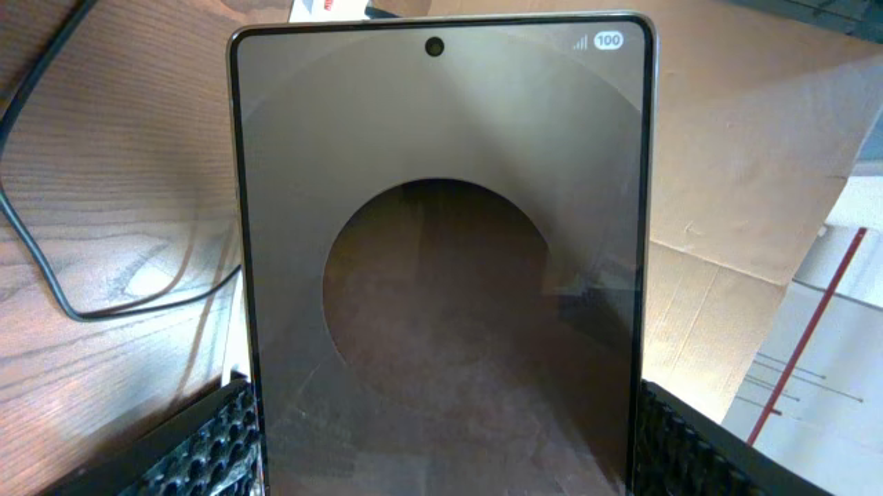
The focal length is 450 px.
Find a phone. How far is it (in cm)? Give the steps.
Position in the image: (443, 135)
Endpoints: (244, 257), (644, 253)
Span in pixels = sqrt((644 - 244)^2 + (257 - 253)^2) = 400 px
Real span ≈ 7.9 cm
Distance from the camera = focal length * real span / span in pixels = 450 * 7.9 / 400 = 8.9 cm
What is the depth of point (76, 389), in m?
0.33
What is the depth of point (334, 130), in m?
0.09
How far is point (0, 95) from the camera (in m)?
0.22
